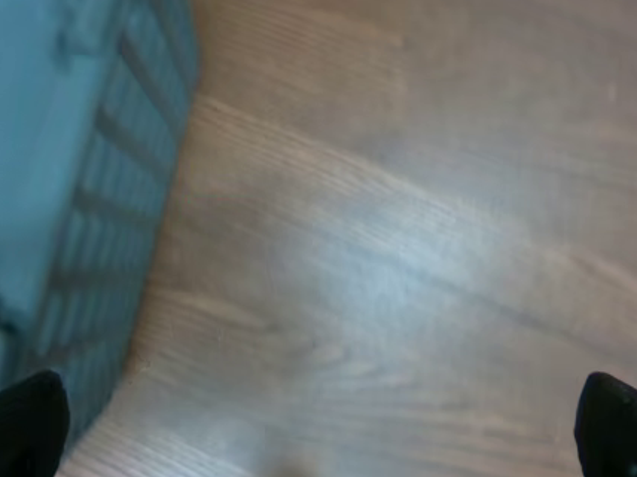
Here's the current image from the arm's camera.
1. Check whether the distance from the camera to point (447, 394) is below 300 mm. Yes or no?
no
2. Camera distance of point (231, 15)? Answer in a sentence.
I'd estimate 432 mm.
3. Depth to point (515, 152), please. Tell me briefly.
Roughly 437 mm from the viewpoint.
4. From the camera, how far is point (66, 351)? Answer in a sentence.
It's roughly 204 mm from the lens.
